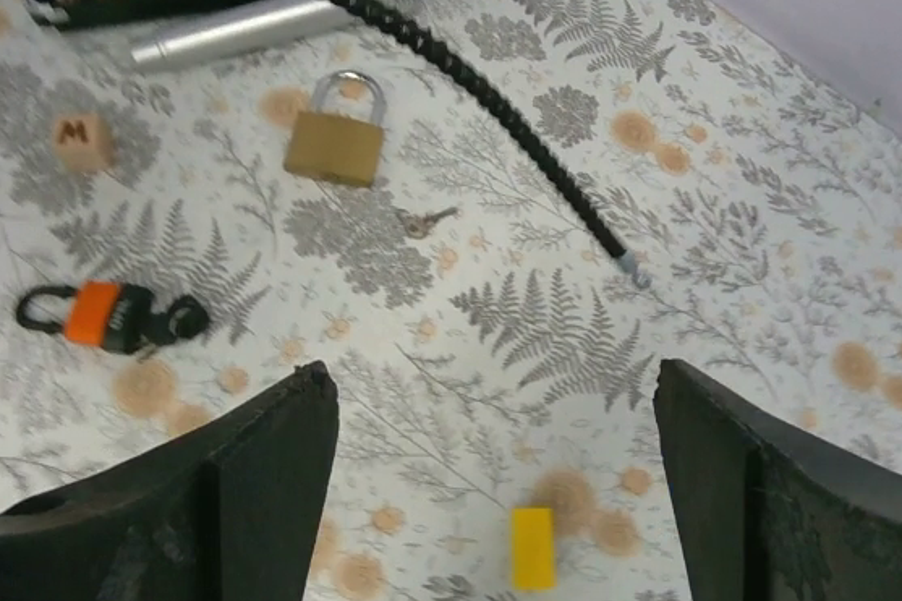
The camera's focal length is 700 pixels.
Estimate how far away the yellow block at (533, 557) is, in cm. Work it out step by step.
Physical size: about 5.2 cm
Endpoints: (533, 506), (533, 592)
Size in the image = 592 - 506 = 86 px
Distance = focal length * physical size / size in the image = 700 * 5.2 / 86 = 42.3 cm
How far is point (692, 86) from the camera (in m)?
0.631
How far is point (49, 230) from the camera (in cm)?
48.9
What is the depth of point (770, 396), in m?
0.532
